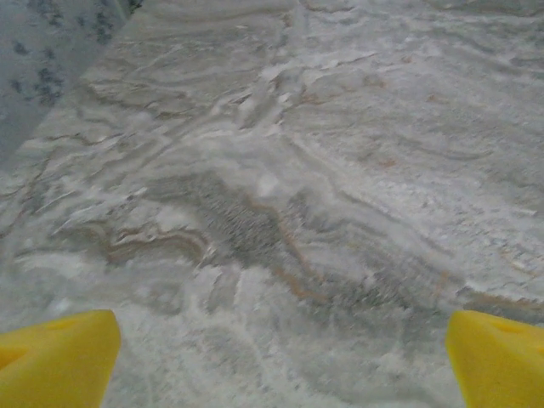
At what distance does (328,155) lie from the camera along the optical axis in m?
0.19

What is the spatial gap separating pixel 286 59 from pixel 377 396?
0.739 feet

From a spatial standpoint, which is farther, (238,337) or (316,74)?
(316,74)

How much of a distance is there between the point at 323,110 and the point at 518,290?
0.14 m

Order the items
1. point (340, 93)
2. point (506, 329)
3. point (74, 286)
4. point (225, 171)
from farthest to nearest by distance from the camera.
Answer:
point (340, 93), point (225, 171), point (74, 286), point (506, 329)

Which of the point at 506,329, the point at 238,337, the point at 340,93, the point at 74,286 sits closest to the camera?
the point at 506,329

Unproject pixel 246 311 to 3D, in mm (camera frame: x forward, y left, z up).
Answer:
(142, 12, -46)

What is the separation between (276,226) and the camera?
0.544 feet

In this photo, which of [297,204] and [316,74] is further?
[316,74]

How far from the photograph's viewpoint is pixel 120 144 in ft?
0.71

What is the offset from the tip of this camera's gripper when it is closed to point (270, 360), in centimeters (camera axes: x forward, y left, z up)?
(3.6, 0.3, -2.6)

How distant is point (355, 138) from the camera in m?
0.19

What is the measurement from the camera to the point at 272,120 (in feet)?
0.70

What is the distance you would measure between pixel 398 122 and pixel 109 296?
0.18 metres

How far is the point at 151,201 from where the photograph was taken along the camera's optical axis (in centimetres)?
18.5

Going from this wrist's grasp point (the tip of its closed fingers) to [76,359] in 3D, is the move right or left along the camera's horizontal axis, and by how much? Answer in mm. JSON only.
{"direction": "left", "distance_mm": 48}

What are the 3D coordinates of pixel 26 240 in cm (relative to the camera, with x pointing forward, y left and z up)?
(18.0, 13.6, -2.0)

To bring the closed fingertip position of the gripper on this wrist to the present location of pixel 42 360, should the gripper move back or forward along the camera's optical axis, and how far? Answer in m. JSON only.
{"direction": "back", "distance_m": 0.026}

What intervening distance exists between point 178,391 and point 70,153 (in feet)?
0.56

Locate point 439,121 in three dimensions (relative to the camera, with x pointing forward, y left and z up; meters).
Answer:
(0.194, -0.096, 0.048)

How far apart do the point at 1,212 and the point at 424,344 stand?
9.25 inches

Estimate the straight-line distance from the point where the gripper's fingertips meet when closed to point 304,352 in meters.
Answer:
0.04

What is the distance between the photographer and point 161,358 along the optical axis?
0.14 metres

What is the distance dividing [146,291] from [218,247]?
3.8cm

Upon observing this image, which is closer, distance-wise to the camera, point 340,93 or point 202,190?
point 202,190

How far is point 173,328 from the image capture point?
0.14 m

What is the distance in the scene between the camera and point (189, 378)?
0.423 feet
